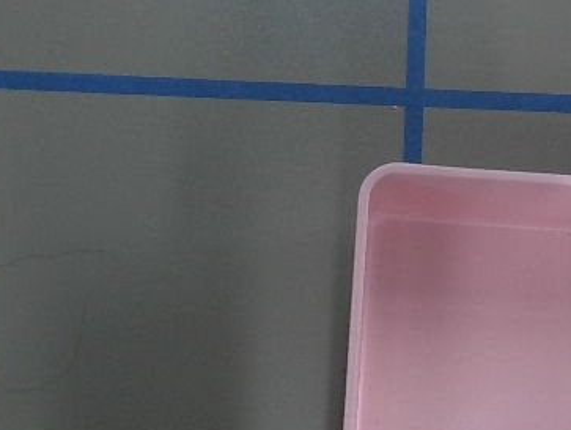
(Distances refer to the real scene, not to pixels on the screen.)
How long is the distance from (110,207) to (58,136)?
0.047 metres

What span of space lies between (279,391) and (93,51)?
207mm

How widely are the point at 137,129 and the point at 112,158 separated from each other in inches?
0.79

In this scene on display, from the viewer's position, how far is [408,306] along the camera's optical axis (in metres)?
0.379

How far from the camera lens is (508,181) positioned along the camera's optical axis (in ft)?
0.933

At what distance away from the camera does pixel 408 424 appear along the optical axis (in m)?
0.373

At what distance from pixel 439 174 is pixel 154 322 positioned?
0.591ft

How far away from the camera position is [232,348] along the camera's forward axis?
15.05 inches

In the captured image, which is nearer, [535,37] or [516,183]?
[516,183]

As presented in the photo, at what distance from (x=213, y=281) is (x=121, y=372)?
6.6cm

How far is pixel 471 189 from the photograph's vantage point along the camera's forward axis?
30.3cm

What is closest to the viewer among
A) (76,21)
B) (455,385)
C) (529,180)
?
(529,180)

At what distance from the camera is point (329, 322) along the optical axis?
0.381 m

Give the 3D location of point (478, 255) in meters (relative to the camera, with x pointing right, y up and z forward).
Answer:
(0.102, -0.022, 0.378)

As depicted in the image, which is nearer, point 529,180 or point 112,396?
point 529,180

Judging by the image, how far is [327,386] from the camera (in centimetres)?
37.8

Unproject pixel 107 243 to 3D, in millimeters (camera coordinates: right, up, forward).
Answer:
(-93, -15, 391)

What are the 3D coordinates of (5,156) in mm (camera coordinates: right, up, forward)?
(-148, 31, 398)

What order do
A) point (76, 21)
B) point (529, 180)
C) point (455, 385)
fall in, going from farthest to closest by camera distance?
point (76, 21)
point (455, 385)
point (529, 180)

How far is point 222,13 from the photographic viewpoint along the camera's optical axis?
1.313 feet

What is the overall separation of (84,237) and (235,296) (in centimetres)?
8.6

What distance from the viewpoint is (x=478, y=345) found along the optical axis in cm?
37.5

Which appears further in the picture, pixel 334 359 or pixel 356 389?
pixel 334 359
